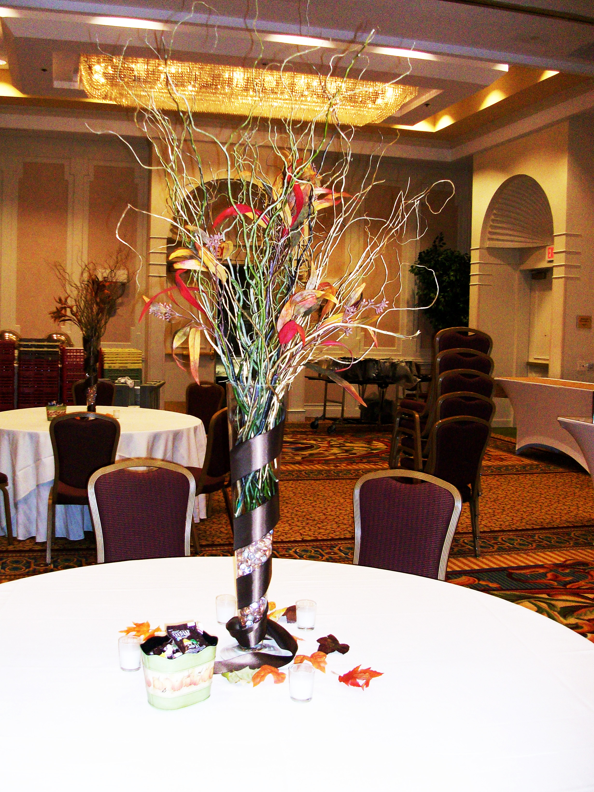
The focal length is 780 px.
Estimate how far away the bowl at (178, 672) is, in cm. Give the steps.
Edges: (166, 637), (166, 709)
Real size: about 14.6 cm
Size in pixels = 709 - 637 = 72 px
Distance from the camera = focal length * real size / size in pixels = 780 * 14.6 / 72 = 158.2 cm
